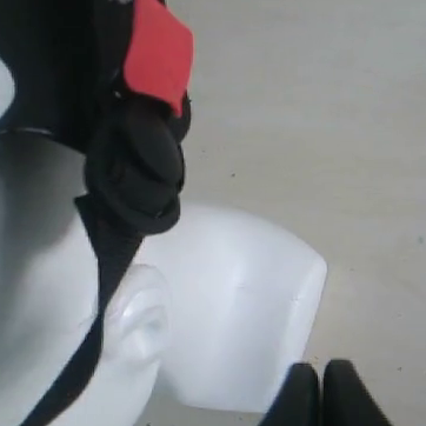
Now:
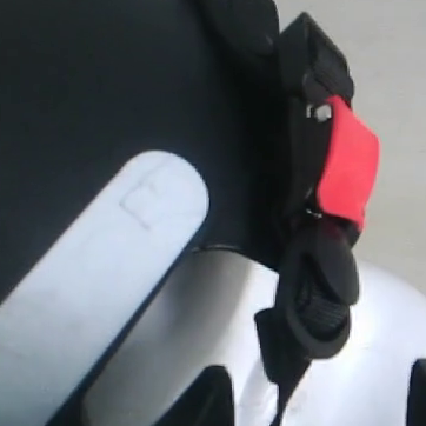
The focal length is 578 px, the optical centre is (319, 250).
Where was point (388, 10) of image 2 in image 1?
out of view
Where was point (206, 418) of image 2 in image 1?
on the gripper
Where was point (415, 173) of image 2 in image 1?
[281, 123]
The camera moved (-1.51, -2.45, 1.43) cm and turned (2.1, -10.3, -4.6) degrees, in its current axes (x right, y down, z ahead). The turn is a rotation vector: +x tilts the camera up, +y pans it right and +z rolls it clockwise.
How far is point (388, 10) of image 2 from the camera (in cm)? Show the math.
In image 1: out of view, so can't triangulate
Depth by eye: about 51.9 cm
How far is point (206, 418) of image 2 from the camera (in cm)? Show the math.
In image 1: it moves with the camera, so can't triangulate
Depth by eye: about 9.3 cm
